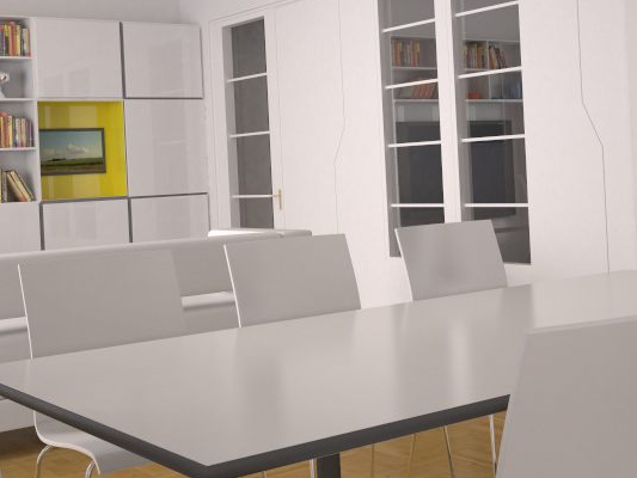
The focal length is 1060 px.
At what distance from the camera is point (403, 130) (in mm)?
7146

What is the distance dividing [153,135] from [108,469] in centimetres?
660

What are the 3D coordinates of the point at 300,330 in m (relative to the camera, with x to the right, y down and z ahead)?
(-0.05, 0.24, 2.90)

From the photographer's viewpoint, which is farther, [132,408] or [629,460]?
[132,408]

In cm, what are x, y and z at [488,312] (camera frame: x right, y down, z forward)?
(49, 21, 302)

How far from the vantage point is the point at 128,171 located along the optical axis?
353 inches

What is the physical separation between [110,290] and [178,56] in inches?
245

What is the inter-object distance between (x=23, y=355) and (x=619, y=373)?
141 inches

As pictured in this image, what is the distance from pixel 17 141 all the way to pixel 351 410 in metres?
7.11

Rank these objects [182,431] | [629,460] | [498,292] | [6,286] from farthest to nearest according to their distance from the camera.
[6,286] > [498,292] > [182,431] > [629,460]

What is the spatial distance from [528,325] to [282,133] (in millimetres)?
5747

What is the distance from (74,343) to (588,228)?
3456 millimetres

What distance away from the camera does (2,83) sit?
27.7 ft

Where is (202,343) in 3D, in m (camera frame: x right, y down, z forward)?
(-0.29, 0.27, 2.77)

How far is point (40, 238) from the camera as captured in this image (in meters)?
8.58

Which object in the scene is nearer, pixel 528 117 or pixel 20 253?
pixel 20 253

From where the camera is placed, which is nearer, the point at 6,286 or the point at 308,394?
the point at 308,394

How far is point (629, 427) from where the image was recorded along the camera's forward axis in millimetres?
1550

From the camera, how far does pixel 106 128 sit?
9.17m

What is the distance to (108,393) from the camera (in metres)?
2.20

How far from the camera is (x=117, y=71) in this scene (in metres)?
8.89

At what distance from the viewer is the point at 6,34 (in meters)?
8.44

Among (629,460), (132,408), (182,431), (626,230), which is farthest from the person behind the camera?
(626,230)
